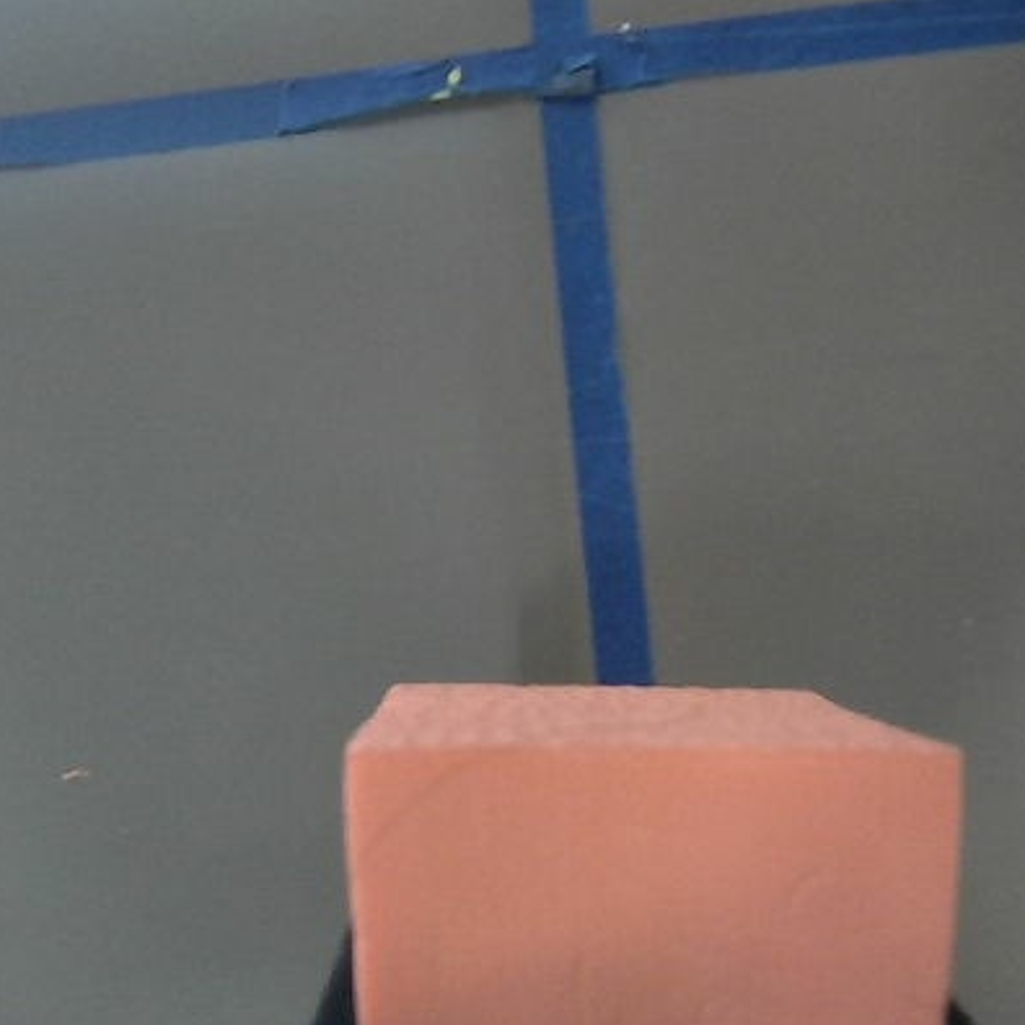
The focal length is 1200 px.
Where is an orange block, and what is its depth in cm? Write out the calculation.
Location: (653, 912)
Edge pixels: (353, 921), (953, 921)
Apparent size = 953 - 353 = 600 px
Actual size ≈ 5.8 cm
Distance = focal length · actual size / apparent size = 1200 · 5.8 / 600 = 11.6 cm
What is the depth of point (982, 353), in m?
0.201
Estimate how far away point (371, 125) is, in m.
0.208
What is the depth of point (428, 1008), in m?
0.115
